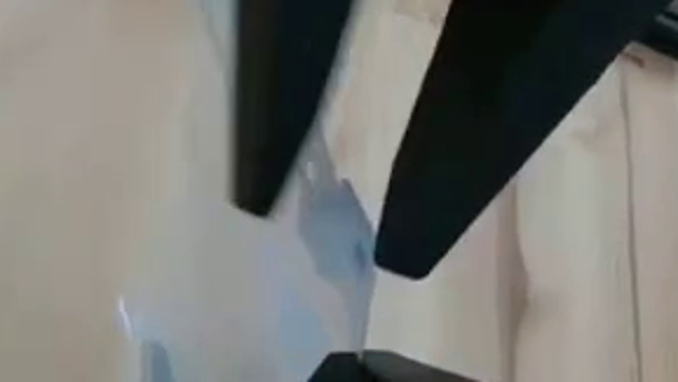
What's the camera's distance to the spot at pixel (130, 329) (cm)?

28.5 centimetres, roughly.

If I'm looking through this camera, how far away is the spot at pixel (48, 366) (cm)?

Close to 26.6 centimetres.

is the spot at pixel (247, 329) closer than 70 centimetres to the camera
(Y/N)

Y

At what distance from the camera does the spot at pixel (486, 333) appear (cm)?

Around 36.6 centimetres.

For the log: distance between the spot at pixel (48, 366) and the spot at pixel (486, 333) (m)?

Best guess: 0.203 metres.

